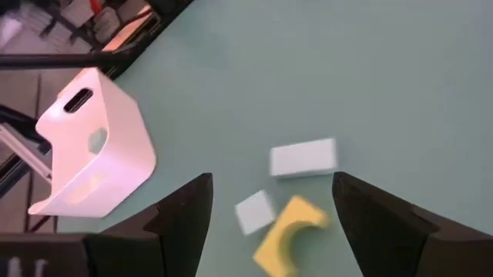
To center the gripper's aim on the mint cube, which vertical direction in the camera picture? Answer: Down
To center the gripper's aim on the yellow arch, which vertical direction in the camera picture? Answer: Down
With respect to the gripper, is the mint bar located on the left or on the right? Answer: Right
Sideways distance, fingertips to the yellow arch? Give it in cm. Answer: Right: 2.3 centimeters
How far forward is the mint bar, measured from the fingertips along where the gripper points? Give it in cm. Answer: Roughly 11.4 centimeters
